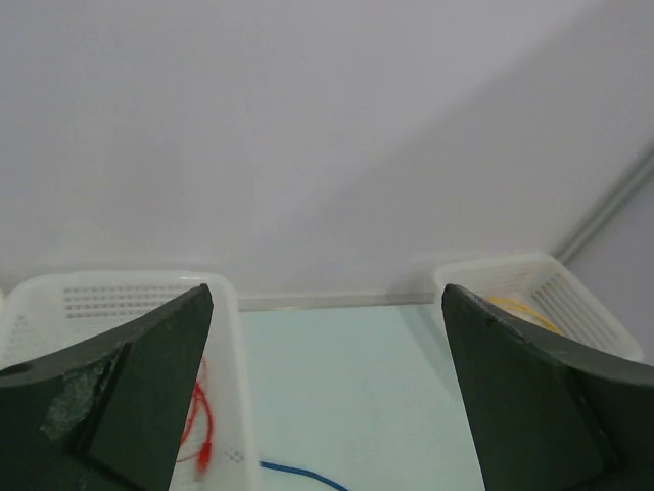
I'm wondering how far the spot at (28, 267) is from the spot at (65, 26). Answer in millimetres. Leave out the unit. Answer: 327
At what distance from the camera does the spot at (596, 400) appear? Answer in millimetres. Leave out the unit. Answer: 64
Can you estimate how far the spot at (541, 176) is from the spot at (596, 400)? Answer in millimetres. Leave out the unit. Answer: 695
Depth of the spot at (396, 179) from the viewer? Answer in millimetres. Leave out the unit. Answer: 587
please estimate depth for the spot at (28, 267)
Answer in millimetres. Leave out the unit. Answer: 525
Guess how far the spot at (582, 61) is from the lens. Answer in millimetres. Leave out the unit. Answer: 527
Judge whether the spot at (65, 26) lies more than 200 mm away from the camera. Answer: yes
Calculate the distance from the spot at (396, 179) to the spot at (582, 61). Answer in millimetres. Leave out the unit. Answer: 287
